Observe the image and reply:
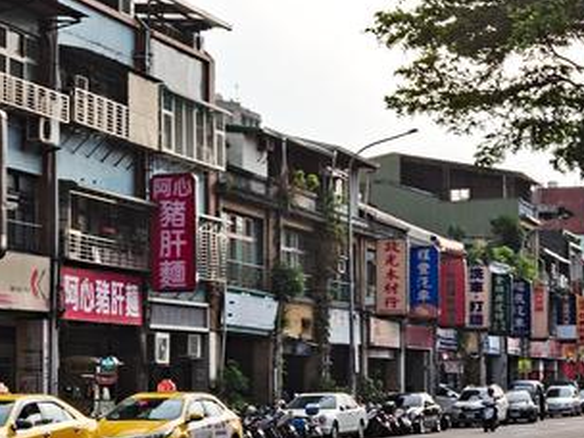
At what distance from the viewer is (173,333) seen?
49359 mm

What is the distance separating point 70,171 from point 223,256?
34.8ft

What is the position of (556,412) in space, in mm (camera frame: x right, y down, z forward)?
(13452, 9834, 75241)

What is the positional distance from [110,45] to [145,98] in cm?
228

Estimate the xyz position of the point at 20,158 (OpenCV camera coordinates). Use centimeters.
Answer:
(-732, -163, 4008)

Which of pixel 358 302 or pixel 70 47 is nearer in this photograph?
pixel 70 47

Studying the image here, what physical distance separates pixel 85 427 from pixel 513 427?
3870cm

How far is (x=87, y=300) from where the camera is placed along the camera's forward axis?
42690 mm

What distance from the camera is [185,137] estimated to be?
49.7 m

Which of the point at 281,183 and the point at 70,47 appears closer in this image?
the point at 70,47

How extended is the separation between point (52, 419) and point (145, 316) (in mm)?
23581

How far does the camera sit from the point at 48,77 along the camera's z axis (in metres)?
41.8

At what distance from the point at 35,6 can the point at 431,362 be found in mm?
42003

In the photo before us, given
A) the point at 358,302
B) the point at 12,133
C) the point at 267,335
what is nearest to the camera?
the point at 12,133

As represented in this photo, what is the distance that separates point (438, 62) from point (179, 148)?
1153 inches

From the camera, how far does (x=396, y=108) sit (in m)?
21.3

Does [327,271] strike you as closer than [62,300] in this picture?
No

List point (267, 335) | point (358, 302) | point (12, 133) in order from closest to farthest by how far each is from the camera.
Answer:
point (12, 133)
point (267, 335)
point (358, 302)

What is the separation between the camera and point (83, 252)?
42.4 m

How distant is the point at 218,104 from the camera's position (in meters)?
54.9

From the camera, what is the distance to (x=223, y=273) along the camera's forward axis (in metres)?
51.4

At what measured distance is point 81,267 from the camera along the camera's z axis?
42.6 m

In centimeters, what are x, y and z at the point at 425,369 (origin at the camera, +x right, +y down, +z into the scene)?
(700, 791, 7759)
